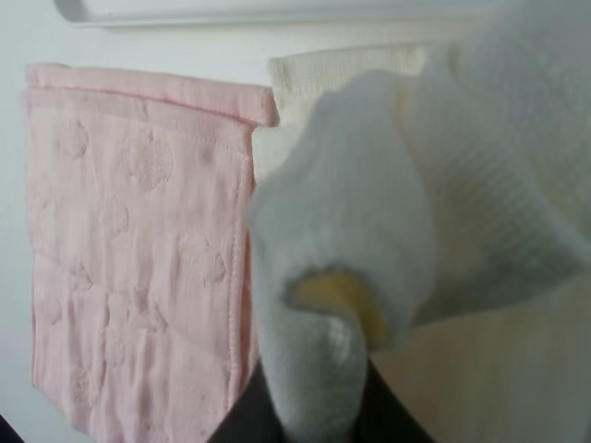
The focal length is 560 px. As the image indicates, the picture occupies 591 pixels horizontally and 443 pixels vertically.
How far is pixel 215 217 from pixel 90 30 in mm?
139

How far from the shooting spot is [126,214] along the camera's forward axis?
318 millimetres

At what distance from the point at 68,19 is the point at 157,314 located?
17.9 cm

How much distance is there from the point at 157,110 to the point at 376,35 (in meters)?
0.13

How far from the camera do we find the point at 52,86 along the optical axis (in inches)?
14.13

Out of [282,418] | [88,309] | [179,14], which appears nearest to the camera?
[282,418]

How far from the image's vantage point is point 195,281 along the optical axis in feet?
0.93

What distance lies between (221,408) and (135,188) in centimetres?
12.5

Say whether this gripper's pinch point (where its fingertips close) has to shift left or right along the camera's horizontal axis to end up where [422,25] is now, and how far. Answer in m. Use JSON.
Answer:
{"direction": "right", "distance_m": 0.038}

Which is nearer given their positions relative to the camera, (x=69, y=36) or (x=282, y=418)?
(x=282, y=418)

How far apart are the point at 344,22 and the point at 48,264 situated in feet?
0.97

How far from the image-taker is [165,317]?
30.6 cm

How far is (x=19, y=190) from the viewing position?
0.42 meters

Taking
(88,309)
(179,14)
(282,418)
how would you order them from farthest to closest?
(88,309) → (179,14) → (282,418)

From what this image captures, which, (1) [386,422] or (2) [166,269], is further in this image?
(2) [166,269]

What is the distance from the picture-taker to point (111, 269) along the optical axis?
340 millimetres

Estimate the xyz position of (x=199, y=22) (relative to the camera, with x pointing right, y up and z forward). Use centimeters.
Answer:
(-4.4, 9.0, 25.4)

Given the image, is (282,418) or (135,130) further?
(135,130)

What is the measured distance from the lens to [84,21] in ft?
1.05

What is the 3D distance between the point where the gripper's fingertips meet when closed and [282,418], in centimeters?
3.5

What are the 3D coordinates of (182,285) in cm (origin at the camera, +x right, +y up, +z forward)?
(-6.0, -3.2, 29.3)

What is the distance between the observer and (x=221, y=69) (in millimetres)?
251

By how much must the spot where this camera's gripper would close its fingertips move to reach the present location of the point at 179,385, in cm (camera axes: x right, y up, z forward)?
(-6.6, -5.8, 18.7)

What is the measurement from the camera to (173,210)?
28.9 centimetres

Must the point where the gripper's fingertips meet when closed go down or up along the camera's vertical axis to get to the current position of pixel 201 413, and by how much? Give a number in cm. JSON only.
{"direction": "down", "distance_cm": 6.9}

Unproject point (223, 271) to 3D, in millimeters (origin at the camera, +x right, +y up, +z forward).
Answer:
(-35, -23, 267)

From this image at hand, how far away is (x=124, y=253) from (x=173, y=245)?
0.05 meters
